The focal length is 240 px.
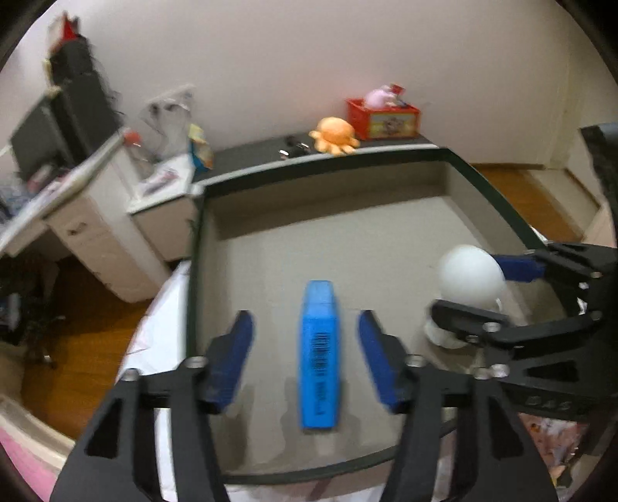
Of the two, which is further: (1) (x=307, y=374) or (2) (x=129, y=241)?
(2) (x=129, y=241)

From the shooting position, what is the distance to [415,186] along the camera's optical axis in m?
0.24

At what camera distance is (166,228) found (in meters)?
0.92

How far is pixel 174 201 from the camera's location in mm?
835

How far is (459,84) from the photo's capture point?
975 mm

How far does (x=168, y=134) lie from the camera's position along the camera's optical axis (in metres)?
0.93

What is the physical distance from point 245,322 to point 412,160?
0.23 metres

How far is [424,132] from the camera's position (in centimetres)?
123.7

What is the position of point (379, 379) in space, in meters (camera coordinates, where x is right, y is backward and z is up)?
(0.029, -0.079, -0.048)

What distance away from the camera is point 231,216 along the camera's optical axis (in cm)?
22.8

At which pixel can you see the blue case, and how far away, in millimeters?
(318, 355), 139 millimeters

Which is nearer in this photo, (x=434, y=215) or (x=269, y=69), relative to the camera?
(x=434, y=215)

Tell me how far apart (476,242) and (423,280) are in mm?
86

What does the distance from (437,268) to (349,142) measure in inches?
35.04

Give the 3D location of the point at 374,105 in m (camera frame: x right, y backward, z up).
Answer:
(0.332, -0.923, 0.698)

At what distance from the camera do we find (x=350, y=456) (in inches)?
4.20

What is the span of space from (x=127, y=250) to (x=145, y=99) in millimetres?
726

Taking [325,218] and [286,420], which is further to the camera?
[325,218]
